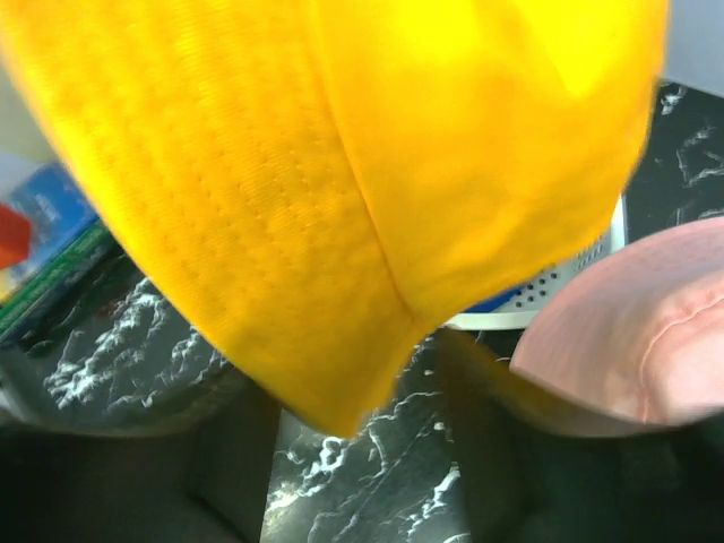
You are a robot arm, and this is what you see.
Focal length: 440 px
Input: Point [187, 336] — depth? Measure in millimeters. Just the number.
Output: 495
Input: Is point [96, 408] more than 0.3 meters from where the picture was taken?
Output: yes
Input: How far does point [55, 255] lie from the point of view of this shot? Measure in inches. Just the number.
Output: 20.7
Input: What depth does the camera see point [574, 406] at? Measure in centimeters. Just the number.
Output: 8.1
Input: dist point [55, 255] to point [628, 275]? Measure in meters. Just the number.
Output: 0.591
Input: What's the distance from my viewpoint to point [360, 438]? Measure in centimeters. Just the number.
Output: 40.5
